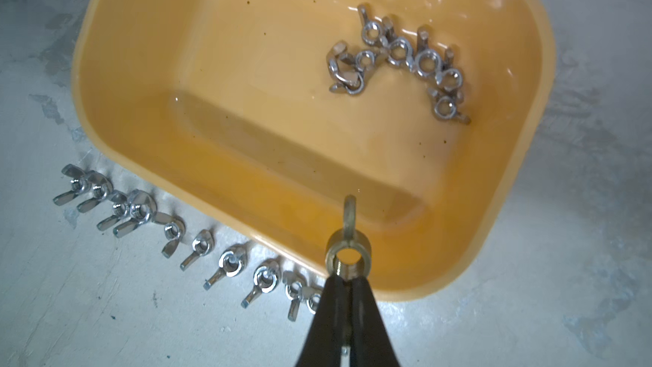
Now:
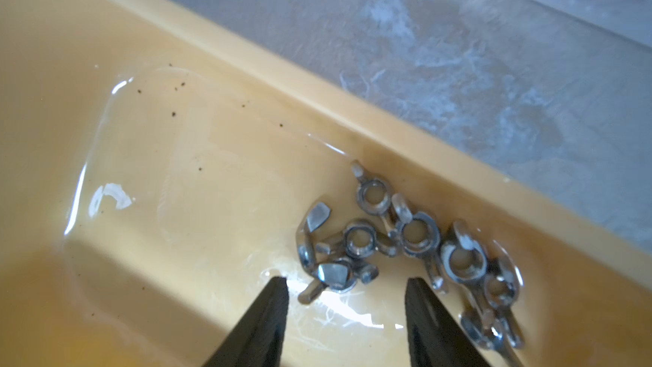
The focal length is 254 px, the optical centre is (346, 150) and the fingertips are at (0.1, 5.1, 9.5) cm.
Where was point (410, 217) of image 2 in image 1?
[394, 40]
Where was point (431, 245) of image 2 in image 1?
[407, 56]
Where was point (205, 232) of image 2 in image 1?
[269, 73]
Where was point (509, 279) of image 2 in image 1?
[454, 71]
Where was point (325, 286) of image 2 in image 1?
[345, 85]
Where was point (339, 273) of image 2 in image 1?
[353, 75]
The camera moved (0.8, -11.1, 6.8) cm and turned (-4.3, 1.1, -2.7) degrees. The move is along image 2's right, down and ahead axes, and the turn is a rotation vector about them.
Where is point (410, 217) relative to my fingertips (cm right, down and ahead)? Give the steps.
In image 1: (394, 40)
Lens distortion: small, but non-square pixels can throw off triangulation
Depth by eye ≈ 10.7 cm
Right of the camera ≈ 2.7 cm
Down from the camera ≈ 2.6 cm
Offset = (right, down, depth) - fingertips = (2.7, 2.6, 10.7) - (0.1, 5.1, 9.5) = (2.6, -2.5, 1.2) cm
If I closed now, would that point be between the fingertips? no
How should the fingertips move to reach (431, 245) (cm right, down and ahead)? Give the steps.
In image 1: (407, 56)
Lens distortion: small, but non-square pixels can throw off triangulation
Depth by eye ≈ 10.8 cm
Right of the camera ≈ 3.7 cm
Down from the camera ≈ 3.8 cm
Offset = (right, down, depth) - fingertips = (3.7, 3.8, 10.8) - (0.1, 5.1, 9.5) = (3.6, -1.3, 1.3) cm
If I closed now, would that point be between the fingertips? no
